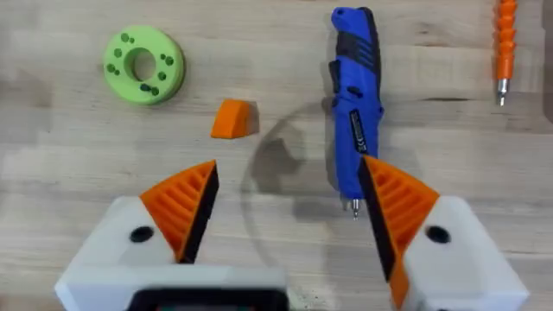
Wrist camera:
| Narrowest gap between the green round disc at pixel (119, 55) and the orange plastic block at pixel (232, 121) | 0.07 m |
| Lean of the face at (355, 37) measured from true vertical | 80 deg |
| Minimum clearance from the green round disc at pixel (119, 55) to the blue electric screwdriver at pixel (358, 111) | 0.16 m |
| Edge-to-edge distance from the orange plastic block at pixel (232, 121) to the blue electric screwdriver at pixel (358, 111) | 0.09 m |
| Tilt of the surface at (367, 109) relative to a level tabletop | 15 deg |
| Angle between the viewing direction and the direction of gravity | 7 deg |
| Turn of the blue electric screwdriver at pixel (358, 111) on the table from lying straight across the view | 87 deg |
